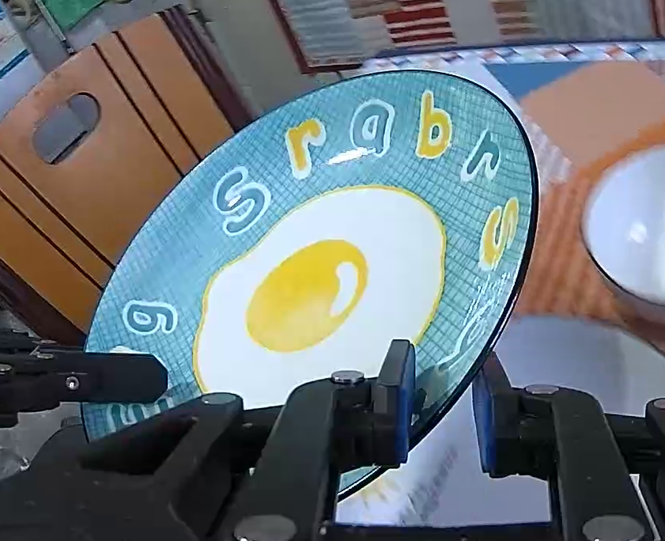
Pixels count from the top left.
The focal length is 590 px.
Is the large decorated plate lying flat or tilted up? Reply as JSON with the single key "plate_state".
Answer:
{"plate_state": "tilted up"}
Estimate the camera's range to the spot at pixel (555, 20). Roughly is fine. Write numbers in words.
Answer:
one hundred twenty centimetres
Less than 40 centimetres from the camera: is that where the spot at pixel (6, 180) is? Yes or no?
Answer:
no
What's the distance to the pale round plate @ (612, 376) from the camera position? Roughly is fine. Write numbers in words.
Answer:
twenty-six centimetres
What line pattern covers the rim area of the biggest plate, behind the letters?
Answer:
A fine grid of crossing lines
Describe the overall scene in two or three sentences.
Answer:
Black gripper parts are in the foreground, with a tilted teal plate showing a fried egg and white and yellow letters around it. On the right, a white bowl sits on a surface with orange and white areas. A brown wooden chair back with an oval cutout stands on the left.
